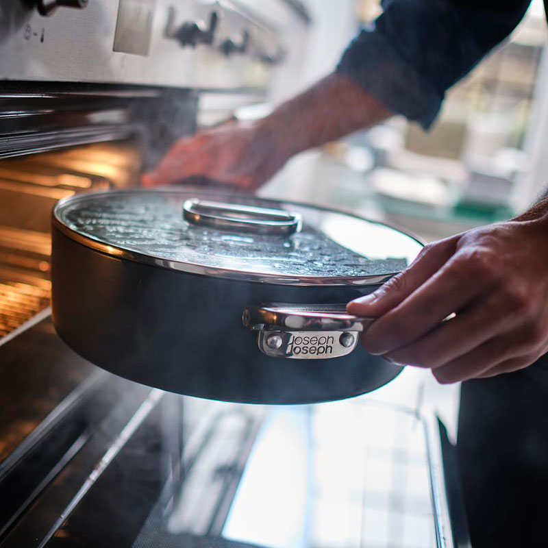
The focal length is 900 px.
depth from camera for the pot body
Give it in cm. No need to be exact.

About 64 cm.

